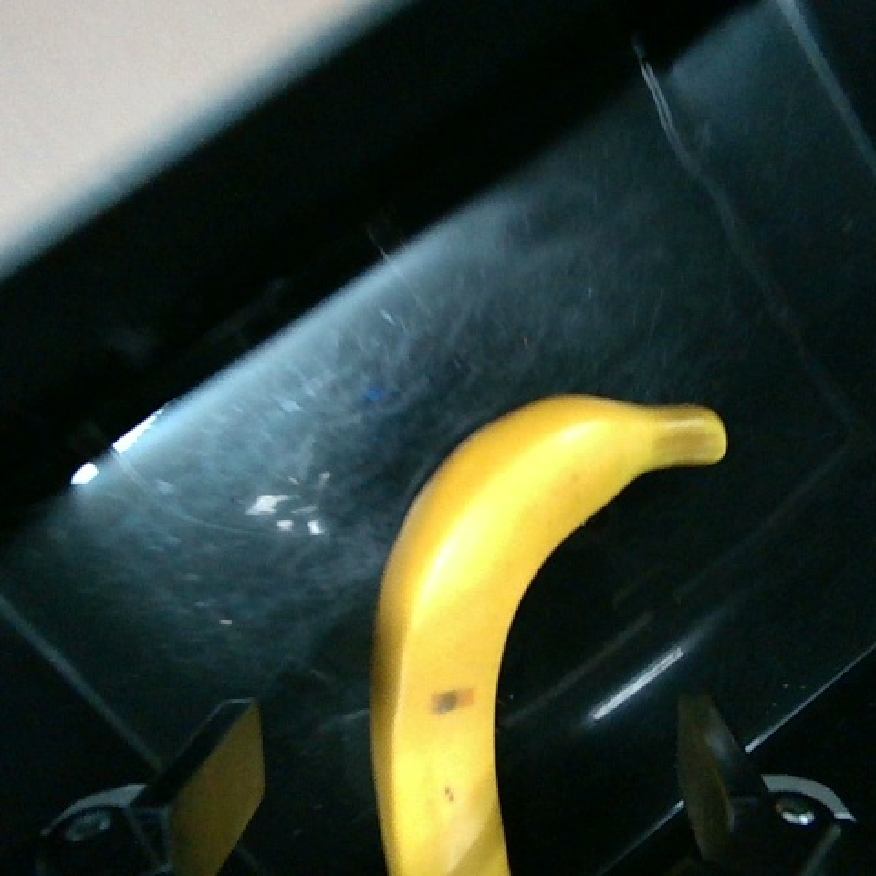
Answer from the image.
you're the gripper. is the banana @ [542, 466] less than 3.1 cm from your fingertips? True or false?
false
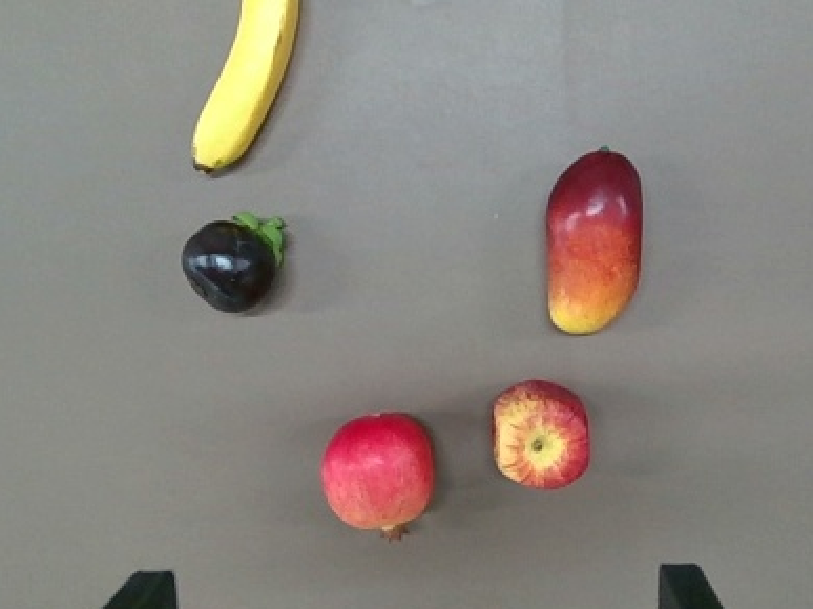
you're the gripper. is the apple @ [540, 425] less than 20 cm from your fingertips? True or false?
false
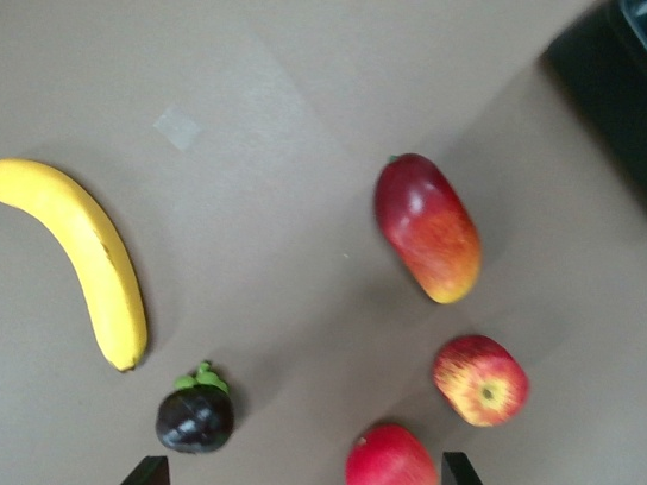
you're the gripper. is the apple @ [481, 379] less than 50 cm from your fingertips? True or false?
true
